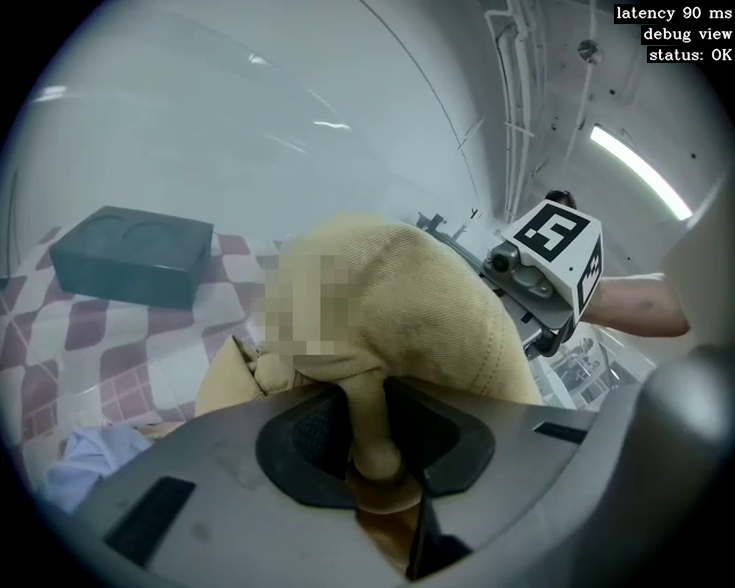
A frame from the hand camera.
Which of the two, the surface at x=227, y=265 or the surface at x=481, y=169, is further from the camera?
surface at x=481, y=169
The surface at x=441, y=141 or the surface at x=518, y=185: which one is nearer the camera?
surface at x=441, y=141
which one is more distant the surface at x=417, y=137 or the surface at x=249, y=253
surface at x=417, y=137
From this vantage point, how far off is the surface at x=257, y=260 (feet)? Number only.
1.1
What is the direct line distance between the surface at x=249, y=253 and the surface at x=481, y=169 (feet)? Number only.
11.1
